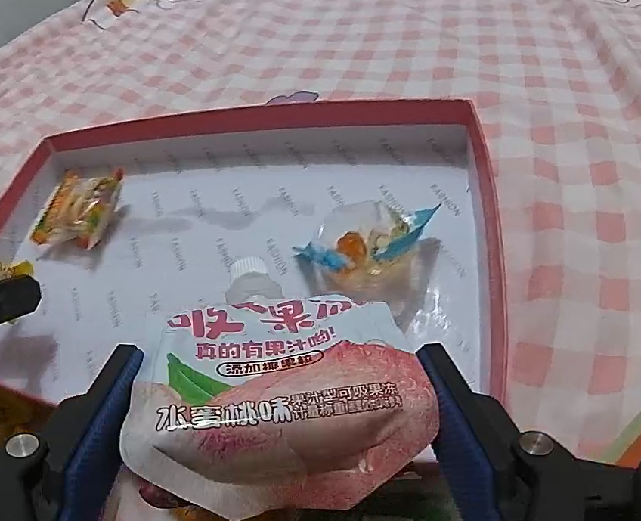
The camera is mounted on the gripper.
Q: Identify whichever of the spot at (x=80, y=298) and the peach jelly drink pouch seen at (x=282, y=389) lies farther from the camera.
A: the spot at (x=80, y=298)
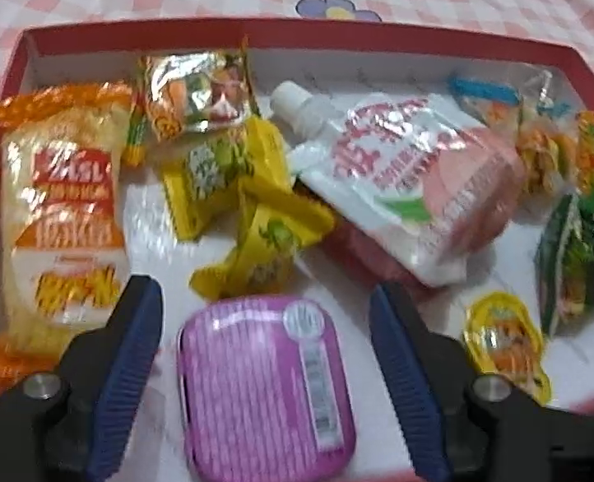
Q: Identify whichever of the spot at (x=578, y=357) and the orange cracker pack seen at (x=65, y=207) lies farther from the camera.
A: the spot at (x=578, y=357)
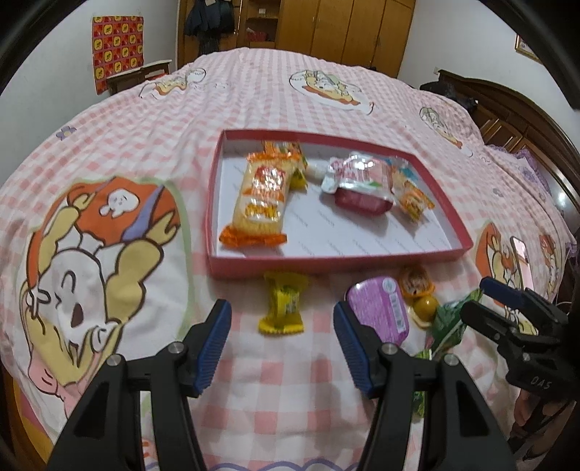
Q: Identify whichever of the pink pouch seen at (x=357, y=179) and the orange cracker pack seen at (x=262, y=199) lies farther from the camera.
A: the pink pouch
